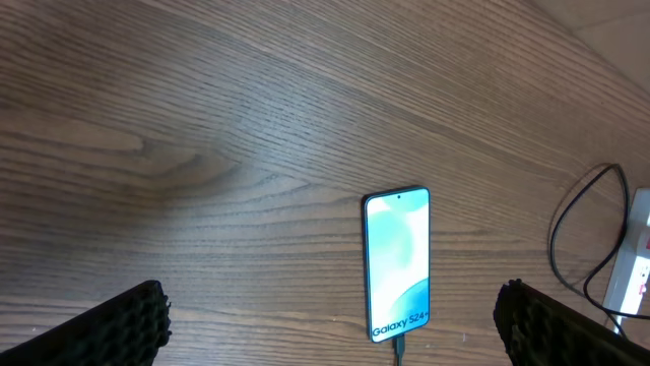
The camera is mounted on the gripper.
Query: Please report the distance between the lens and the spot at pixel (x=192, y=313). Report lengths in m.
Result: 0.266
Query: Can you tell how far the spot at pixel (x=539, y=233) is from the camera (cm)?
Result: 43.3
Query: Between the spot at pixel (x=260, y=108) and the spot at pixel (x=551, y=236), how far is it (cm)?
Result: 42.5
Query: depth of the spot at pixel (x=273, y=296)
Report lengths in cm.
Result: 29.3
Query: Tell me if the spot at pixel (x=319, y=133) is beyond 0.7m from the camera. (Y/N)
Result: N
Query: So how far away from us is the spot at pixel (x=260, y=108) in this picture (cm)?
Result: 26.0
